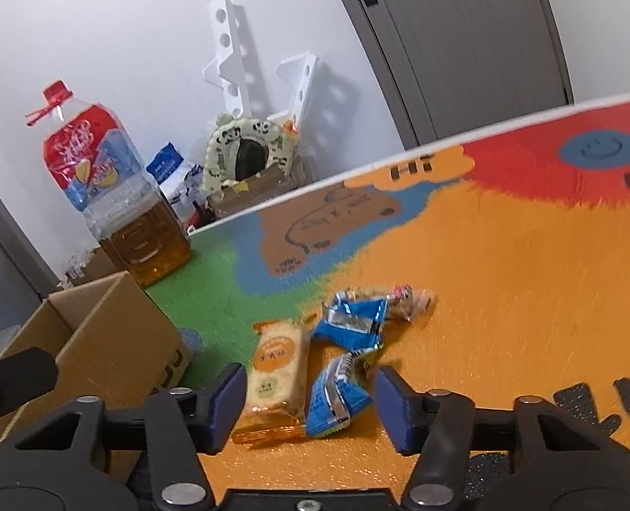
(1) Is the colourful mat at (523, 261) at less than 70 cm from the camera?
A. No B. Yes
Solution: B
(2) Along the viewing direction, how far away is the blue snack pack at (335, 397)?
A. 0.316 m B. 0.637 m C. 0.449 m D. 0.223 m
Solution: D
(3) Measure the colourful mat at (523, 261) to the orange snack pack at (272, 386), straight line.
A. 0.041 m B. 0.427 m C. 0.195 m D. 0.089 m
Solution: C
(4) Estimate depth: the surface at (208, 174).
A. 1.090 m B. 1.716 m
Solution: B
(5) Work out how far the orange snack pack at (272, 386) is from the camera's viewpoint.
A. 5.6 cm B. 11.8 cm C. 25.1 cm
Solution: C
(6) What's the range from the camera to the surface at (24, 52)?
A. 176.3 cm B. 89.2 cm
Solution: A
